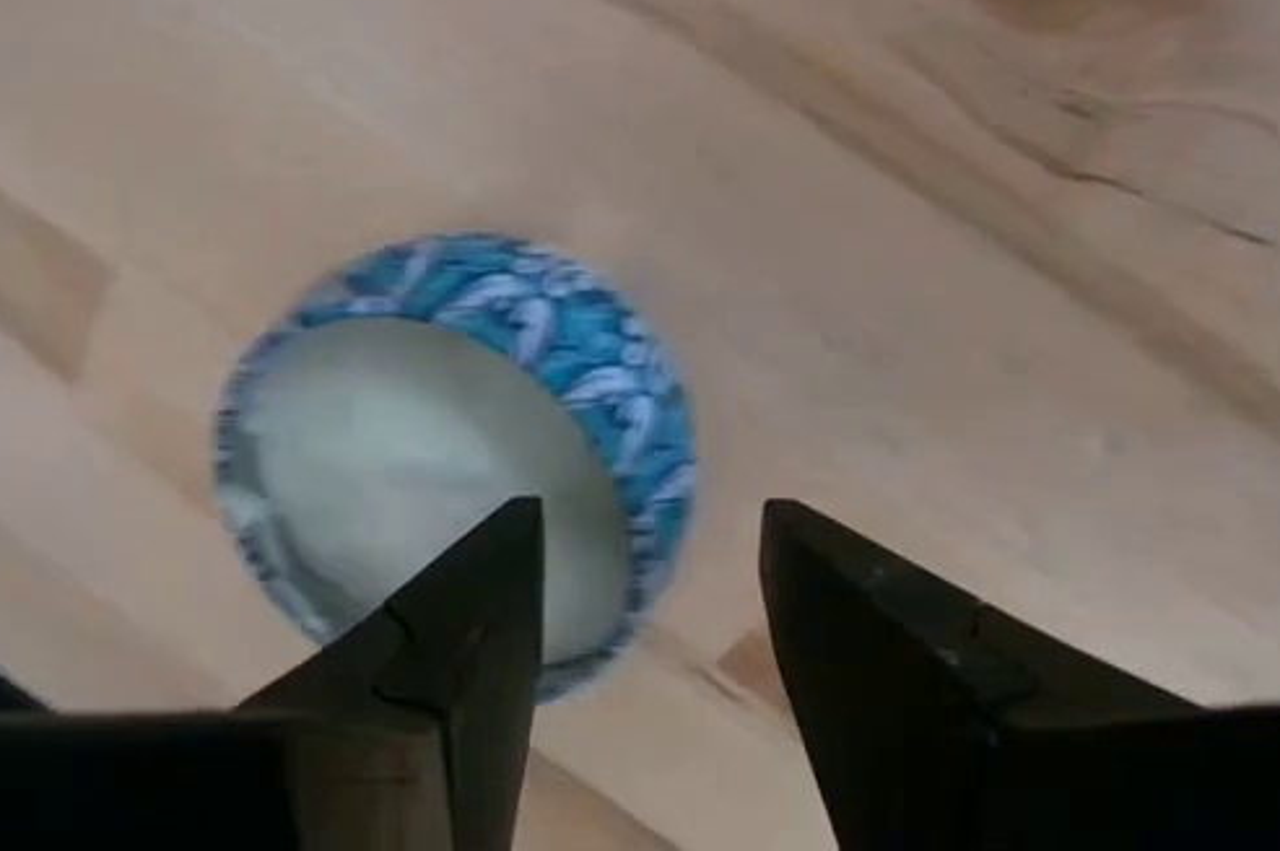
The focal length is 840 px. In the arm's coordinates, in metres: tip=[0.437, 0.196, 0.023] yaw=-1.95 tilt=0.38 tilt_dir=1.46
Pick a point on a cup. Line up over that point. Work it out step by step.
Cup: pixel (455, 457)
Spot straight below the gripper: (667, 528)
Gap right in the picture ≈ -0.024 m
Gap up in the picture ≈ 0.013 m
Picture right, in the arm's axes = (cos(yaw), sin(yaw)) = (cos(-1.95), sin(-1.95)) = (-0.370, -0.929)
Picture up, in the arm's axes = (-sin(yaw), cos(yaw)) = (0.929, -0.370)
Move = gap right × picture right + gap up × picture up = -0.024 × (-0.370, -0.929) + 0.013 × (0.929, -0.370) = (0.021, 0.017) m
Target = tip + move = (0.437, 0.196) + (0.021, 0.017) = (0.458, 0.213) m
Distance to move = √(0.021² + 0.017²) = 0.027 m
Lined up before the move (within 0.02 m)? 0.027 ≥ 0.02, so no
